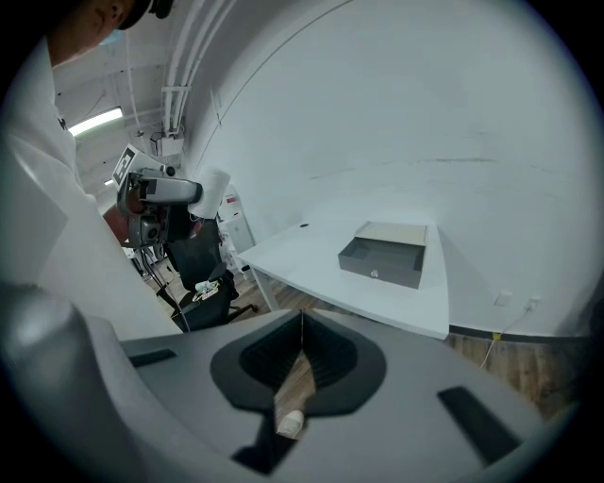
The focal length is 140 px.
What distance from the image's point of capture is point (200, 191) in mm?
137

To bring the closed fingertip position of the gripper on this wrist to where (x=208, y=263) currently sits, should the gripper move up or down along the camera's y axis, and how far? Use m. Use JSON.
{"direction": "down", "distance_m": 0.124}

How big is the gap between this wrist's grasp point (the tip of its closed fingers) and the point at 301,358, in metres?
0.91

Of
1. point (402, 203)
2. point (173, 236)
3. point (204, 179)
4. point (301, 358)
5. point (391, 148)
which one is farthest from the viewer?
point (301, 358)

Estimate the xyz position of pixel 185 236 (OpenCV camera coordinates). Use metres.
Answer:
(-0.186, -0.006, 0.189)

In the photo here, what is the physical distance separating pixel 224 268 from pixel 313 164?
31.64 inches

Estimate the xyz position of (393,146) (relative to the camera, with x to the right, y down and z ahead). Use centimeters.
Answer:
(38.4, -40.0, 48.5)

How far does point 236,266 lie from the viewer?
5.999 ft

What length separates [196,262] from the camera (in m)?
0.93

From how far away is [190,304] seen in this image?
2.572 feet

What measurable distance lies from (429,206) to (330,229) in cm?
47.4

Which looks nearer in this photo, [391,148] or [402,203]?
[391,148]

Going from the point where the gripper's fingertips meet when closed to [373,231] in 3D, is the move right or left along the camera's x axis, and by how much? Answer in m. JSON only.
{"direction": "right", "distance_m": 0.238}

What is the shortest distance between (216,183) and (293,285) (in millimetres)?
332

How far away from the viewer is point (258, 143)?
3.205 feet

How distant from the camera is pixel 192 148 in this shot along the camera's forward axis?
204.6cm

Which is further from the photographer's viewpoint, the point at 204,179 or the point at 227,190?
the point at 227,190

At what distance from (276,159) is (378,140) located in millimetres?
690

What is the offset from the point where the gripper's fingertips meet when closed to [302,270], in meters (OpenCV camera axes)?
(0.006, 0.042, 0.339)

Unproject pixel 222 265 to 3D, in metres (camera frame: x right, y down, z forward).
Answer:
(-0.495, 0.155, 0.803)

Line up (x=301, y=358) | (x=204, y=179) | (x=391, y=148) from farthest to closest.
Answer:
(x=301, y=358) > (x=391, y=148) > (x=204, y=179)

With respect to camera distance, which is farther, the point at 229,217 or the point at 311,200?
the point at 229,217

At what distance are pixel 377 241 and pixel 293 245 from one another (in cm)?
36.2

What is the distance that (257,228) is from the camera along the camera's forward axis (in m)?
1.53

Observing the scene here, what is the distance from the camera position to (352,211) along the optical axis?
74.2 centimetres

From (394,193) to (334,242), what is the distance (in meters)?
0.36

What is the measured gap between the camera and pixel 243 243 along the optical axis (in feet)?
5.43
